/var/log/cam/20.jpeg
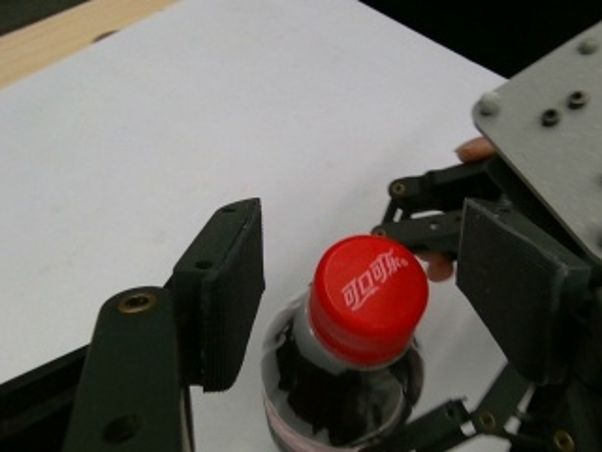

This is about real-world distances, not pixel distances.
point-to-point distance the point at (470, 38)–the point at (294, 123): 14 in
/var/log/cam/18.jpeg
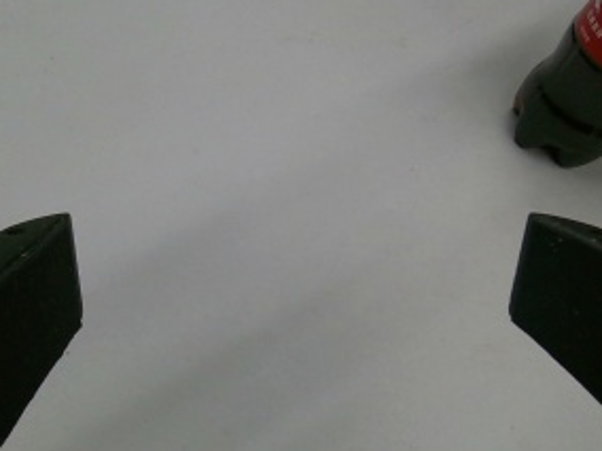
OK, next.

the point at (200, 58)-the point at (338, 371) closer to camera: the point at (338, 371)
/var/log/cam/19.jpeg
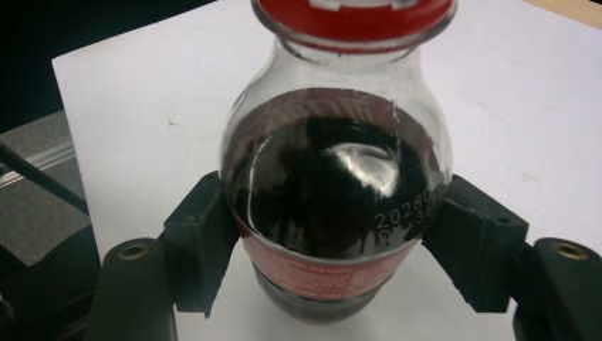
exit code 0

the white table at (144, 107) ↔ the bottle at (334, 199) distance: 11 in
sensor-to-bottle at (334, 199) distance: 3 in
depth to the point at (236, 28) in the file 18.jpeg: 11 in
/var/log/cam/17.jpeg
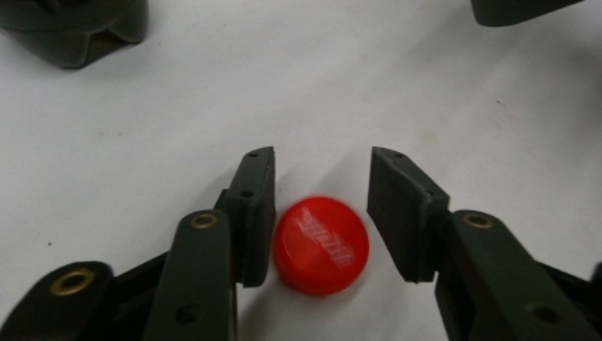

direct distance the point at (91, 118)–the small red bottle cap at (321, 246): 4 in
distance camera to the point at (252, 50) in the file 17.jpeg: 5 in
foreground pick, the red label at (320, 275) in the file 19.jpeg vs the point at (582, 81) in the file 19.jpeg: the red label at (320, 275) in the file 19.jpeg
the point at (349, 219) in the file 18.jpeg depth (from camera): 9 in
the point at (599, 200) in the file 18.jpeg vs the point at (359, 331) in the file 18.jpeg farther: the point at (599, 200) in the file 18.jpeg
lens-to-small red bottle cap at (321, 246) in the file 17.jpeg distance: 3 in
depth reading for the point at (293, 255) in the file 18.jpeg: 9 in
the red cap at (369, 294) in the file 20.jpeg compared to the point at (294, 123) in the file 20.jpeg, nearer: the red cap at (369, 294) in the file 20.jpeg
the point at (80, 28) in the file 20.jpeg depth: 18 in
